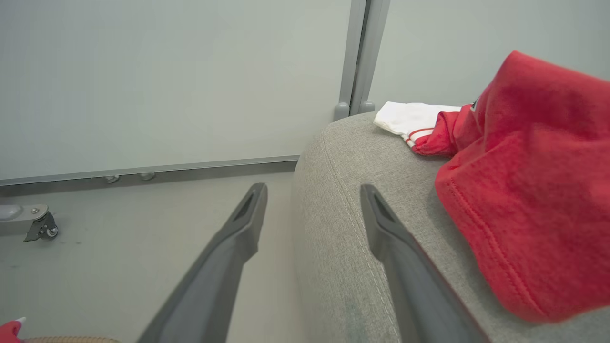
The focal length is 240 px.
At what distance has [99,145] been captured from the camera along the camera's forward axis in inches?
22.17

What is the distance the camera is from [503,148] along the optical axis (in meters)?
0.136

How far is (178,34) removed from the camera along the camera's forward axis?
446mm

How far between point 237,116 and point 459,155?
506mm

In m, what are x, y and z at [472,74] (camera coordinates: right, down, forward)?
(0.437, -0.255, 0.597)

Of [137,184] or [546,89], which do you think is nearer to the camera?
[546,89]

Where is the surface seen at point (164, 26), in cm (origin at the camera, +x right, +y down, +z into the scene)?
(-26.8, -27.8, 43.4)

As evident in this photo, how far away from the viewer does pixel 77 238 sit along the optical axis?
0.545m

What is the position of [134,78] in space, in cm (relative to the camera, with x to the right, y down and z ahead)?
(-36.2, -19.7, 48.3)

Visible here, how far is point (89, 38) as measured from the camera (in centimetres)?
42.1

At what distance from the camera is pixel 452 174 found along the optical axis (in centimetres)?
16.6

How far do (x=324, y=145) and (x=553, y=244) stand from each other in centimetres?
23.3

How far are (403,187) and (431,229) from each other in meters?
0.046

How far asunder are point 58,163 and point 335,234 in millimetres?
753

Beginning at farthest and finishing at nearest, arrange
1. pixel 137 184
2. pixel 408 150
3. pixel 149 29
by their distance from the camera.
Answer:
pixel 137 184
pixel 149 29
pixel 408 150

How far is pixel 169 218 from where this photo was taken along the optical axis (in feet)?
1.971

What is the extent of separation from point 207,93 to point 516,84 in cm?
54.4

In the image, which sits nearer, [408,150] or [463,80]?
[408,150]

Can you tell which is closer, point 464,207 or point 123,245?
point 464,207

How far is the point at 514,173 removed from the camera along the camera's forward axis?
0.427 feet

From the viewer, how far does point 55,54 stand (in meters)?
0.424

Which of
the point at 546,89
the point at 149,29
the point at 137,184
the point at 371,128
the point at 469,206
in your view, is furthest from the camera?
the point at 137,184

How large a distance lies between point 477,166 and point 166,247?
614 millimetres
